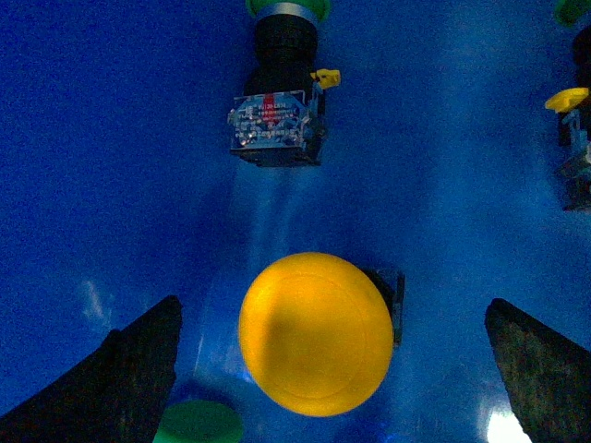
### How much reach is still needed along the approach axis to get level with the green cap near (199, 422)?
Approximately 1.3 centimetres.

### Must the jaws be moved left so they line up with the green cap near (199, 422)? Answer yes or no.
Yes.

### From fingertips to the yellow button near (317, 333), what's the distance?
Approximately 1.5 centimetres.

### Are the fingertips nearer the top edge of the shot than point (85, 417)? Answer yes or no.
Yes.

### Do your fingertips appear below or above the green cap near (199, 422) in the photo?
Above.

